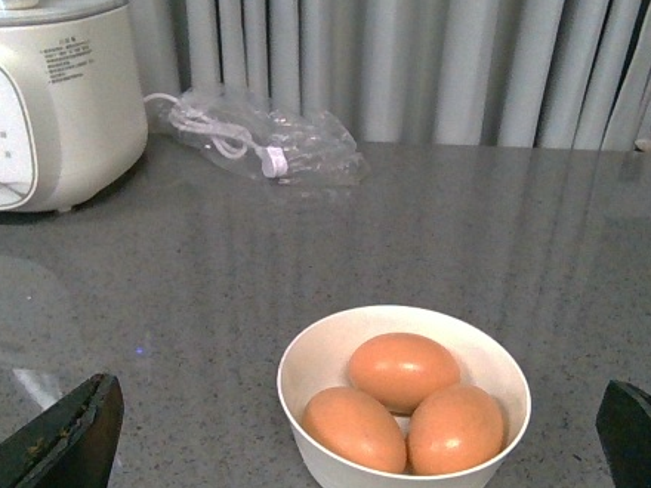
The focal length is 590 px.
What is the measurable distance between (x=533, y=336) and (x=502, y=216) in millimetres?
185

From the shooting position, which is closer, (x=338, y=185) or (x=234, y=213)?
(x=234, y=213)

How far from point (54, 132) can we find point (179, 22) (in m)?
0.281

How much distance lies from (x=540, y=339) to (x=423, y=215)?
193 mm

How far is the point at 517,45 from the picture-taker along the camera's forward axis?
68.1cm

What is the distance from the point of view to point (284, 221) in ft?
1.737

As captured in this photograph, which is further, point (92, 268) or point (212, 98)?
point (212, 98)

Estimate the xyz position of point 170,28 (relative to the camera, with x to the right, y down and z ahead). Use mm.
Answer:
(-180, -249, 683)

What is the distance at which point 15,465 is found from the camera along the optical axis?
71 millimetres

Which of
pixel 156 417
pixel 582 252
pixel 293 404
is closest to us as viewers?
pixel 293 404

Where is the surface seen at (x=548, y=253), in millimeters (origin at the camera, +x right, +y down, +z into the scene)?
(181, 8, 487)

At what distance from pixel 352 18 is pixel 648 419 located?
66.0cm

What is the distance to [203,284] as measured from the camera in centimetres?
43.2

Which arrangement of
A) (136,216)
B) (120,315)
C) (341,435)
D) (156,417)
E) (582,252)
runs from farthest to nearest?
(136,216), (582,252), (120,315), (156,417), (341,435)

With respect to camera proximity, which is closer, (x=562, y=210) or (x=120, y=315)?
(x=120, y=315)

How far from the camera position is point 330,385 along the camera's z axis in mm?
315

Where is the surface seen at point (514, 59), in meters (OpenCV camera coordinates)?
(0.216, -0.211, 0.691)

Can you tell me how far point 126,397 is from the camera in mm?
325

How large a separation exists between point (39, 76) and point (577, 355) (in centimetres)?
43.2

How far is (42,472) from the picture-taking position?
72mm

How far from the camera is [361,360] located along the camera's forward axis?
306mm

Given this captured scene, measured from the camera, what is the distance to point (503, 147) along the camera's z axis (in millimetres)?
724

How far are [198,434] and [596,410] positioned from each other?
218 millimetres
